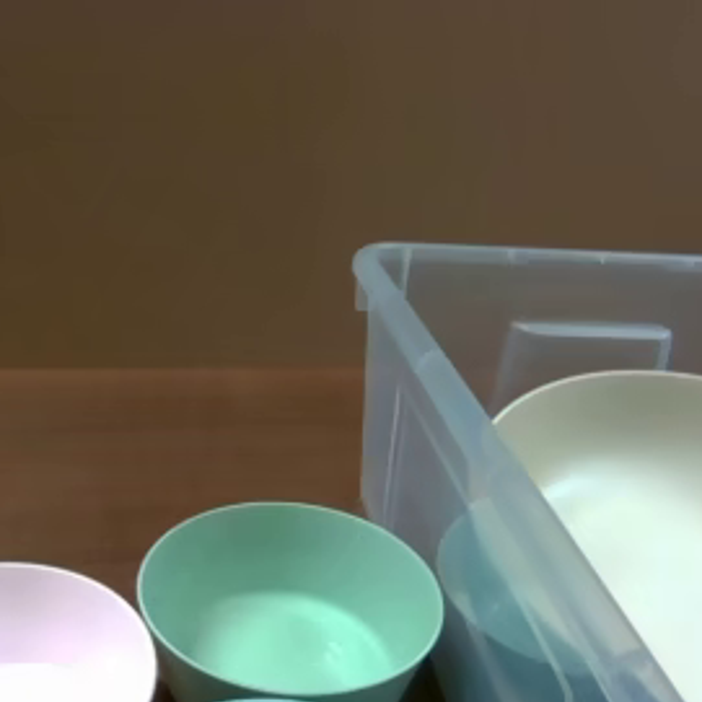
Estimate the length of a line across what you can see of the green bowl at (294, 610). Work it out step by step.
Actual size ≈ 11.7 cm
Edges: (137, 596), (442, 621)
Apparent size = √((442 − 137)² + (621 − 596)²) = 306 px
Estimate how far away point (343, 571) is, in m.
0.377
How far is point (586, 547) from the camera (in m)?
0.394
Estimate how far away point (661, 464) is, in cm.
44.1
